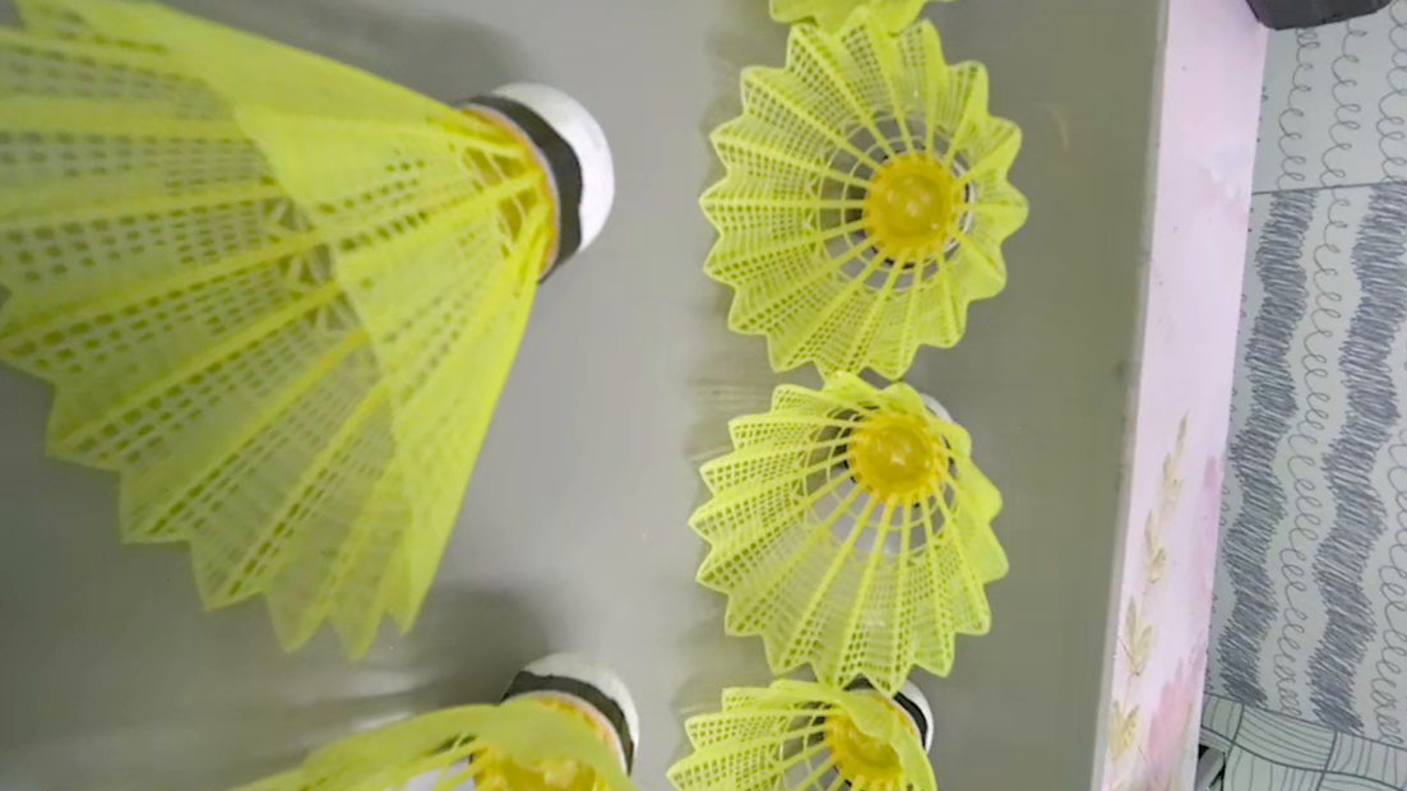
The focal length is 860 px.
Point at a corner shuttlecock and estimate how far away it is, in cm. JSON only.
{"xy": [841, 523], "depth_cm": 21.2}
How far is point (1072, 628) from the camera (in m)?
0.22
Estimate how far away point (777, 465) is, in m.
0.20
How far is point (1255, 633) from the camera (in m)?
0.63
